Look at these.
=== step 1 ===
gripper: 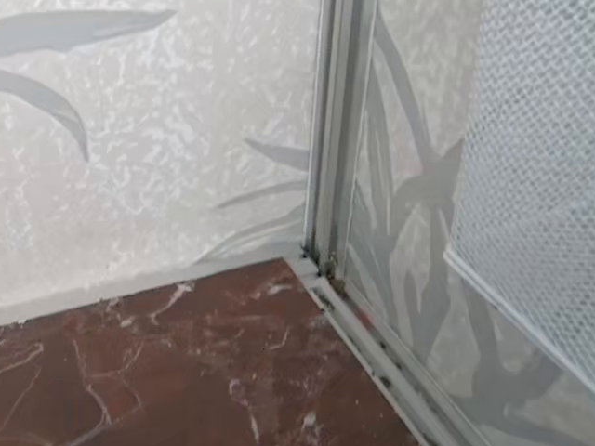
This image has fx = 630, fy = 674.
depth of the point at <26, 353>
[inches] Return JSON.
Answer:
{"value_in": 21.3}
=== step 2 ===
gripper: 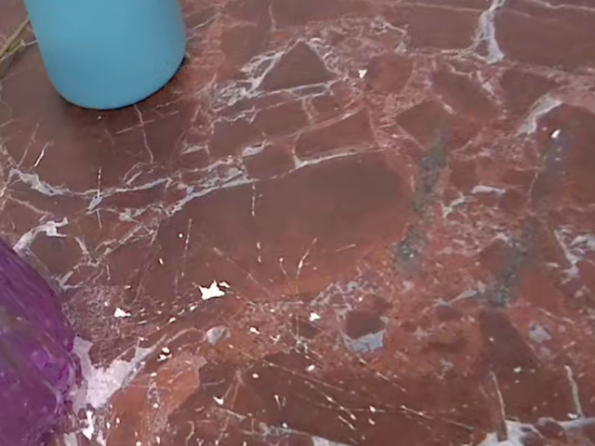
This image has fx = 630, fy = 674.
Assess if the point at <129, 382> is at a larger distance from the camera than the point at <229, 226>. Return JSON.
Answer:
{"value": false}
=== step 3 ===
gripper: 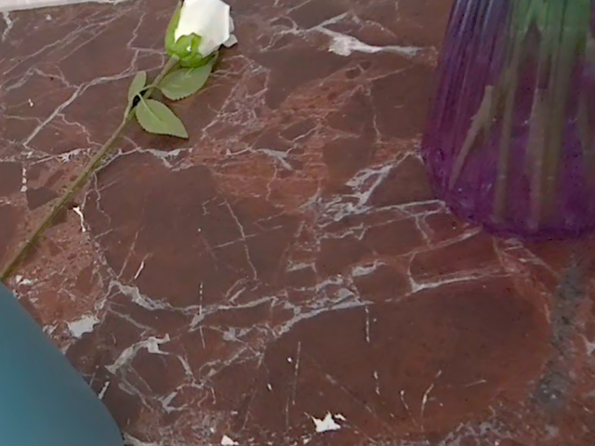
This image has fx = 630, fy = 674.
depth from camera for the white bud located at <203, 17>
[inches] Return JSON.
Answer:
{"value_in": 20.5}
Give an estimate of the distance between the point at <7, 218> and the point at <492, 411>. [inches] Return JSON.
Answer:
{"value_in": 13.4}
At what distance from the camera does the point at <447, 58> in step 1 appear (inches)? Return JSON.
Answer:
{"value_in": 21.0}
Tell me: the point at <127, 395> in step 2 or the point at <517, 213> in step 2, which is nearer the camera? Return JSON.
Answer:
{"value": "point at <127, 395> in step 2"}
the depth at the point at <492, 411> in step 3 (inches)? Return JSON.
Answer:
{"value_in": 13.9}
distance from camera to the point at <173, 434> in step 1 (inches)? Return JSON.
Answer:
{"value_in": 19.8}
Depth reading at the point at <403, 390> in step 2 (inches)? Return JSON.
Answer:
{"value_in": 12.6}
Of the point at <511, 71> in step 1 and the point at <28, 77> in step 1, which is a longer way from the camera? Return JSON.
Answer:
{"value": "point at <28, 77> in step 1"}
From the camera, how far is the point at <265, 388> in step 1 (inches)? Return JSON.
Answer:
{"value_in": 21.6}
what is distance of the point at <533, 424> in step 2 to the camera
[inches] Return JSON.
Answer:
{"value_in": 12.5}
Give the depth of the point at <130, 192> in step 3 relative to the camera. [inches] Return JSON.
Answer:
{"value_in": 18.4}
